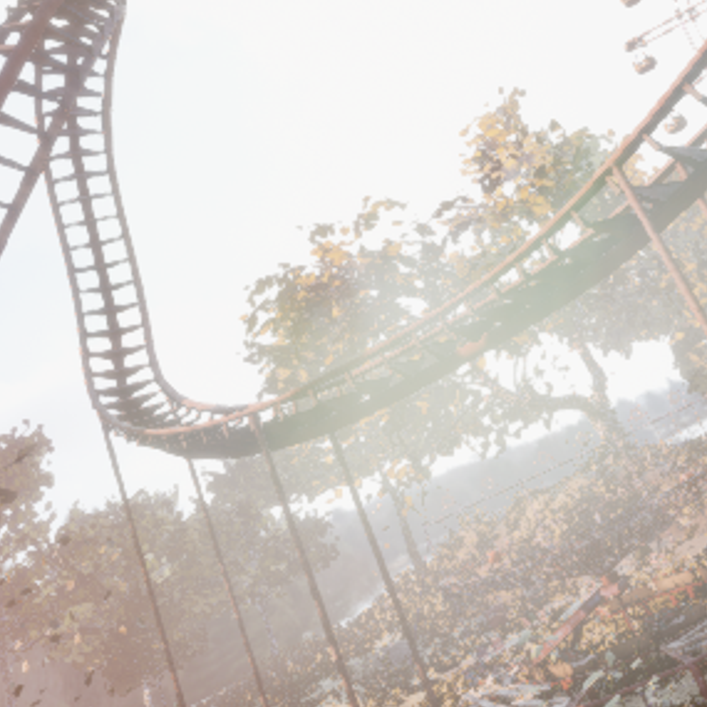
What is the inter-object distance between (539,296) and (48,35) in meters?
12.8

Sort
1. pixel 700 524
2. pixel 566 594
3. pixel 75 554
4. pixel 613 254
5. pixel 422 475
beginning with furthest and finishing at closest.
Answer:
pixel 75 554, pixel 422 475, pixel 700 524, pixel 566 594, pixel 613 254

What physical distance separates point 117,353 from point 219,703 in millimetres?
40669

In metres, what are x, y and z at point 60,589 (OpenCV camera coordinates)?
(-23.57, 18.33, 71.43)

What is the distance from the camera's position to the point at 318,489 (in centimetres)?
7958

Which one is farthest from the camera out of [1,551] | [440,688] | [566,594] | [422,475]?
[1,551]

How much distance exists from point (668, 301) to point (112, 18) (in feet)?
185

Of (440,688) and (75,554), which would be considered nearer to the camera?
(440,688)

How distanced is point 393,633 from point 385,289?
22020 millimetres

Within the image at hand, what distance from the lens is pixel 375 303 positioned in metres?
54.6

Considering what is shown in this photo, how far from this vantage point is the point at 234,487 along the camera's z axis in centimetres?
7919

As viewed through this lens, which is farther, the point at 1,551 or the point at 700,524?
the point at 1,551

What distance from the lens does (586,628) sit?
31.4 m

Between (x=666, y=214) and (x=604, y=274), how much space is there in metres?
1.78

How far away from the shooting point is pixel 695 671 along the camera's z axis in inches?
747

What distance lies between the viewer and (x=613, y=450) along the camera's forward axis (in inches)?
2357

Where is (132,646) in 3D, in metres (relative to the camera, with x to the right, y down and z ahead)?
(-15.23, 19.84, 61.92)

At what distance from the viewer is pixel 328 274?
165 feet

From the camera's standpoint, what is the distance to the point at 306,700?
43.6m

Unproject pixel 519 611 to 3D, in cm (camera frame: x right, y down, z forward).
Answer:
(928, 1348, 4543)

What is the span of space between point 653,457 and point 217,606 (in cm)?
4413

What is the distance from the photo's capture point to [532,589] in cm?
4740
